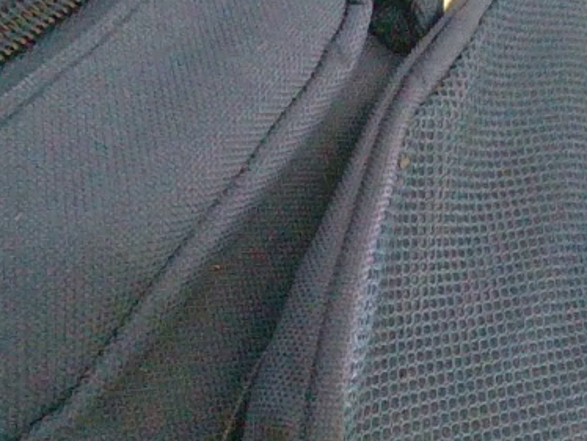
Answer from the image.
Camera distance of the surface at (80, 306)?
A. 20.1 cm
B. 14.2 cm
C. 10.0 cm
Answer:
C.
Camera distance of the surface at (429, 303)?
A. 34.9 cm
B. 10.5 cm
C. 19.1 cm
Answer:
B.
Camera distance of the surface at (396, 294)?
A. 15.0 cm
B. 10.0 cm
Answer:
B.
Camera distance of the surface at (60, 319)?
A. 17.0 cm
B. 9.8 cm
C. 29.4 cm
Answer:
B.
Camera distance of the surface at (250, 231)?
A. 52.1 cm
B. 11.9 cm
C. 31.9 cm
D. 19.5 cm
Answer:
B.
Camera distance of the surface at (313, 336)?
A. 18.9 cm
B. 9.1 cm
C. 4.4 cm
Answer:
B.
